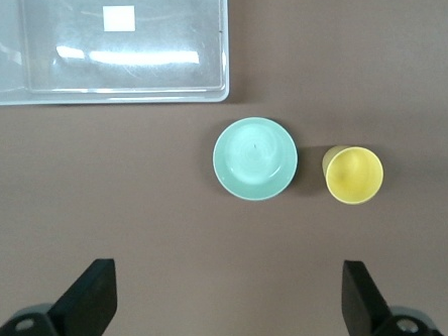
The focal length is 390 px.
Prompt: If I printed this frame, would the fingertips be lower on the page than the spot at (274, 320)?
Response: No.

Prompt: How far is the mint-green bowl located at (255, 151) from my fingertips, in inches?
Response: The fingertips are 17.2 inches from the mint-green bowl located at (255, 151).

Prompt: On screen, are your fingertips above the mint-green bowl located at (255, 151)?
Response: No.

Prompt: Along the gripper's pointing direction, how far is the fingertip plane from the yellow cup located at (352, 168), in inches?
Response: Estimated 15.6 inches.

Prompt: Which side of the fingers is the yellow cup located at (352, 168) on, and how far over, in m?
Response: It comes to 0.152 metres right.

